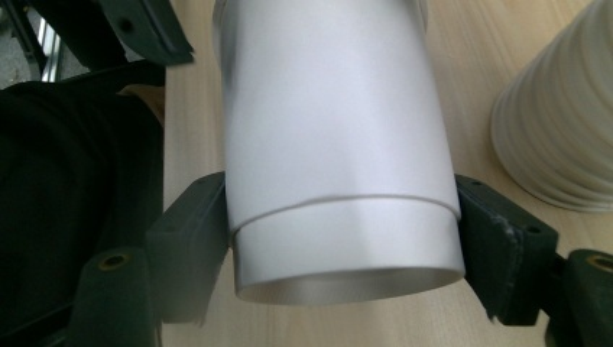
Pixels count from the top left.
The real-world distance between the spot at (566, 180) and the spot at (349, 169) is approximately 14 centimeters.
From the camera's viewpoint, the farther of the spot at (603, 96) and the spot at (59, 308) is the spot at (59, 308).
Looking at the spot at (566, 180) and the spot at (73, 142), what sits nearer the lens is the spot at (566, 180).
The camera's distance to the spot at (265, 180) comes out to 6 centimeters.
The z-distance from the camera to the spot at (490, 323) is 15 centimeters.
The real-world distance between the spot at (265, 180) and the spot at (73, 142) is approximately 24 centimeters.
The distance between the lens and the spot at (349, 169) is 6 centimeters.
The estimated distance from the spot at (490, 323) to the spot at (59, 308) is 25 centimeters.
